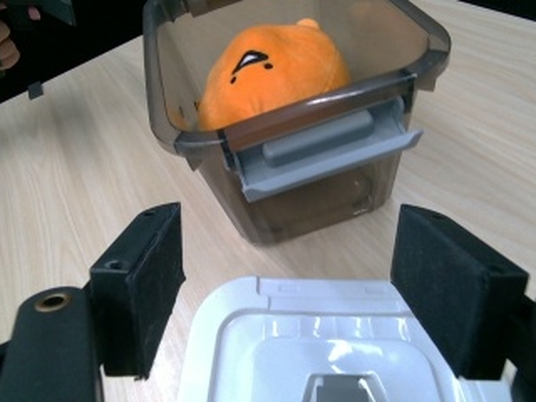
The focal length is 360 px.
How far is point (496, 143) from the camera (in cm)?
29.7
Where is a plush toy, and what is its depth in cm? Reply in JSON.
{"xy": [280, 66], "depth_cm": 24.2}
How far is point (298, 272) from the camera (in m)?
0.27
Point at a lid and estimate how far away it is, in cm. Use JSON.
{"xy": [298, 339], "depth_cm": 20.1}
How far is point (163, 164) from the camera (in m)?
0.38
